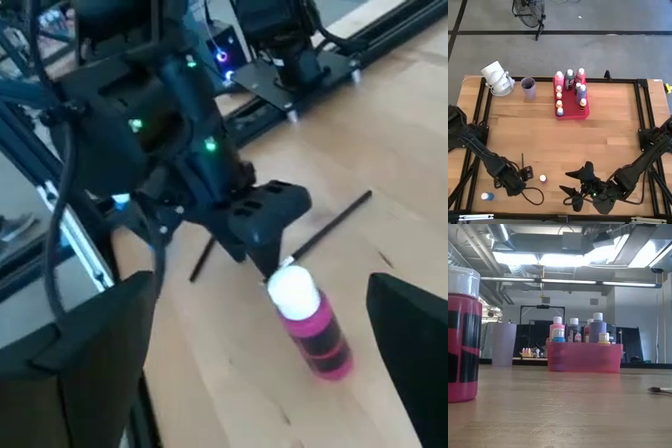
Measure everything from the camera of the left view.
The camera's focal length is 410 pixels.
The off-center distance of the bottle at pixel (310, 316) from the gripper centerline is 1.6 inches to the right.
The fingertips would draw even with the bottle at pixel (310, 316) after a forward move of 4.5 inches.
